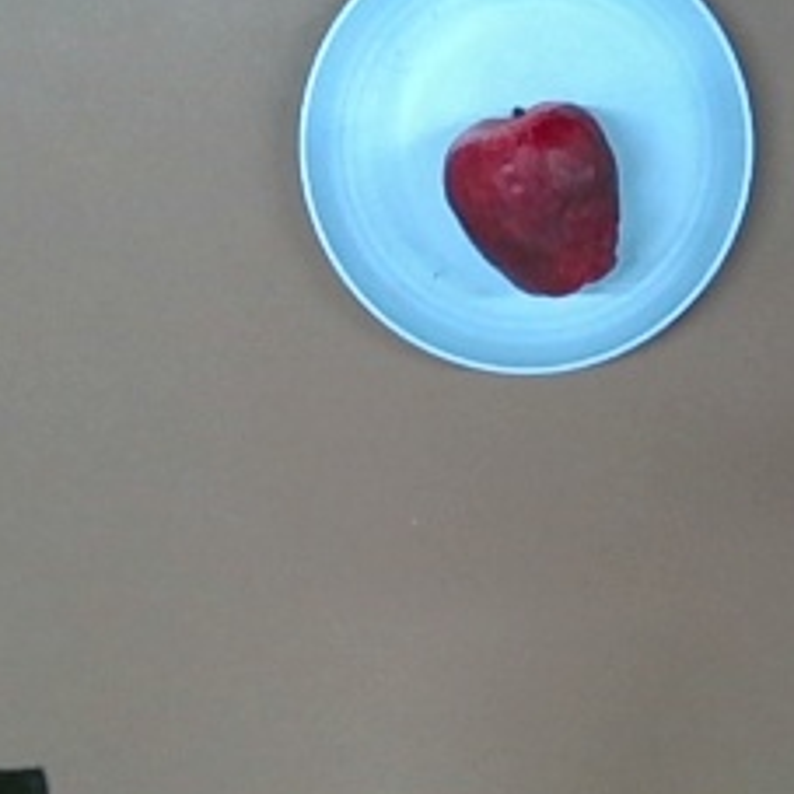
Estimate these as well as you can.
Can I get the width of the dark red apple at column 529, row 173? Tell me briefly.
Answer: In reality, the dark red apple at column 529, row 173 is 6.7 cm wide.
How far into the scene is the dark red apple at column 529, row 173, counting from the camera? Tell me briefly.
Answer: The dark red apple at column 529, row 173 appears at a camera distance of 55.9 cm.
